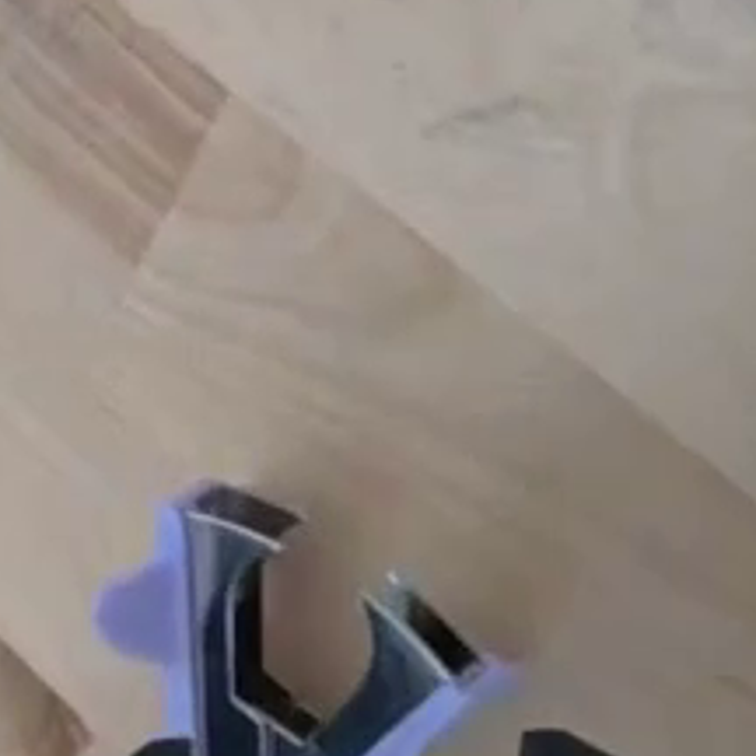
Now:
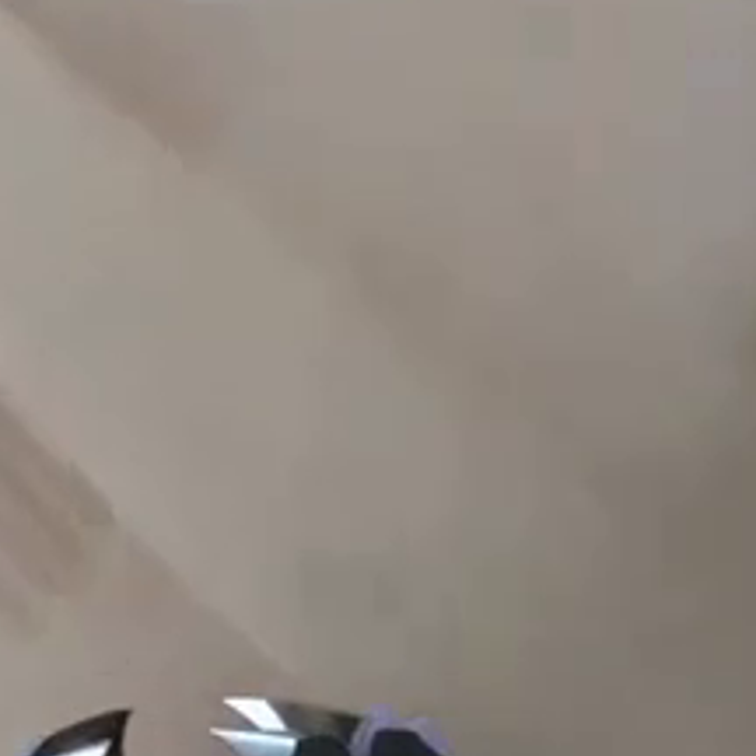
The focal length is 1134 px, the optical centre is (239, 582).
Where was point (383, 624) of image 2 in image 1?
[560, 147]
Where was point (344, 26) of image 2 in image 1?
out of view
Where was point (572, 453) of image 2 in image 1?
out of view
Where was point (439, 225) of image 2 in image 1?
out of view
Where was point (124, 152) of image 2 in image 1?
out of view
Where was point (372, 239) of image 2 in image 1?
out of view
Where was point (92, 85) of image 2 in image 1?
out of view
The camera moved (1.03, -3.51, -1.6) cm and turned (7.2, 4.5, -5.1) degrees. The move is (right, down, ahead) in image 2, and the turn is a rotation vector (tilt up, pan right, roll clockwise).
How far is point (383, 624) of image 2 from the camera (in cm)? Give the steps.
In image 1: (560, 147)
Lens distortion: small
With the camera's turn undone = (560, 147) rotated by (-7.2, -4.5, 5.1) degrees = (485, 335)
Shift in y = 335 - 624 = -289 px
Pixels from centre = 335 - 582 = -247 px
Depth = (focal length * move down - pixels from centre * move ahead) / shift = (1134 * (-3.51) - (-247) * (-1.6)) / (-289) = (-3980.34 - 395.2) / (-289) = -4375.54 / (-289) = 15.1 cm
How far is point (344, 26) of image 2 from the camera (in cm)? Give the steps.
In image 1: out of view, so can't triangulate
Estimated depth ≈ 14.0 cm
